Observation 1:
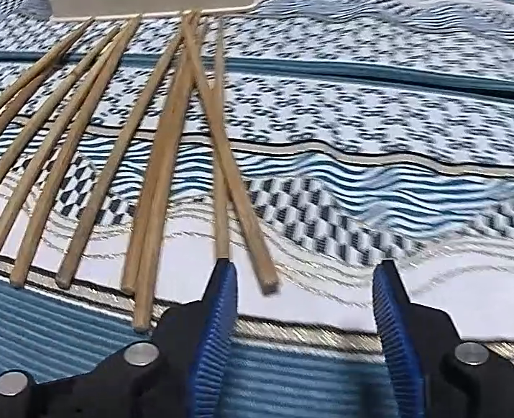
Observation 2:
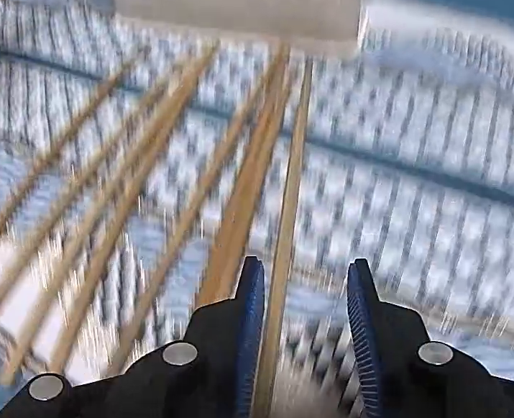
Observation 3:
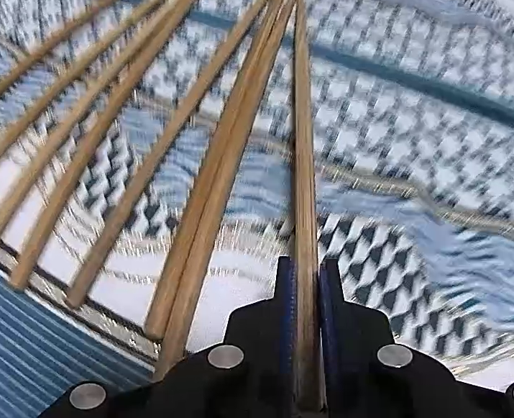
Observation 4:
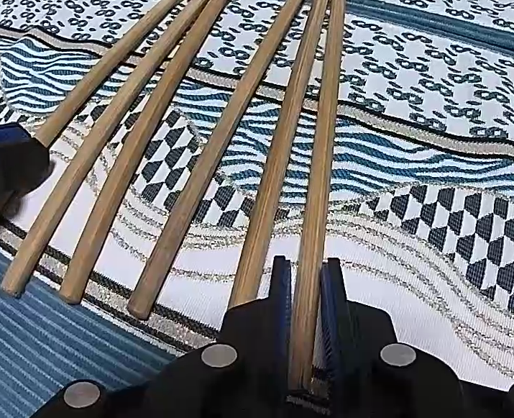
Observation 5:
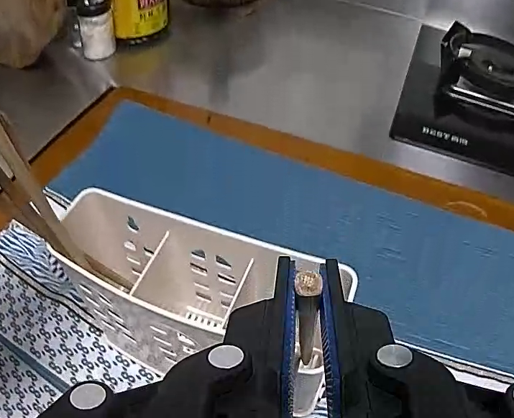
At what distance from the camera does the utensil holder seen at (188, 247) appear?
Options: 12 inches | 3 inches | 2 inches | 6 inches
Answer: 12 inches
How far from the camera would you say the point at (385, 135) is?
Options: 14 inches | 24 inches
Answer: 24 inches
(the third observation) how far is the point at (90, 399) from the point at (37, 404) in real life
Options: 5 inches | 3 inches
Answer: 3 inches
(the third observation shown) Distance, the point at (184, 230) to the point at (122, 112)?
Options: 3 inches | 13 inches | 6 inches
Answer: 3 inches
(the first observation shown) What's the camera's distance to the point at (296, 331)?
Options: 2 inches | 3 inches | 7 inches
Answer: 7 inches
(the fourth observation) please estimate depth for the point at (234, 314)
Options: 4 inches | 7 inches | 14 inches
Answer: 4 inches
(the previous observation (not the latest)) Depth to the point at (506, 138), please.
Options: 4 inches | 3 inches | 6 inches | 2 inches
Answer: 6 inches
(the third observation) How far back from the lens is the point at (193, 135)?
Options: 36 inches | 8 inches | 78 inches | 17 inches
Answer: 8 inches
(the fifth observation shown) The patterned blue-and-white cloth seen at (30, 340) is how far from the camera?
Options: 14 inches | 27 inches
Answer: 14 inches
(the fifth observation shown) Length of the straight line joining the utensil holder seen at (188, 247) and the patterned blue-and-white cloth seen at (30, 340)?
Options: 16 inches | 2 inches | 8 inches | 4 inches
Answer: 8 inches
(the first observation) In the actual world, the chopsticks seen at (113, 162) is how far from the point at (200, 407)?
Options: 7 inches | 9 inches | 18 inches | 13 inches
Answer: 7 inches
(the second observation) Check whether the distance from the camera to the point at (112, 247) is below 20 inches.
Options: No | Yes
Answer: Yes
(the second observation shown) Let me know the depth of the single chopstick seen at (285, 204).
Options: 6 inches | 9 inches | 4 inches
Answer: 9 inches
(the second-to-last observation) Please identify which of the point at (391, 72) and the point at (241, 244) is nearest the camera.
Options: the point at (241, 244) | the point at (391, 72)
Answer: the point at (241, 244)
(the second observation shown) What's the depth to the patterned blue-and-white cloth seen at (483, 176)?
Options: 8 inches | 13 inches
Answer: 8 inches
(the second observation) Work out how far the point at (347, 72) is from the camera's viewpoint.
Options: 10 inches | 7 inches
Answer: 10 inches
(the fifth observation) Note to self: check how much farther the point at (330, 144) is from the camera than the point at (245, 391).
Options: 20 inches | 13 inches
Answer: 20 inches
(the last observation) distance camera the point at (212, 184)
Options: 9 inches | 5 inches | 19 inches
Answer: 19 inches
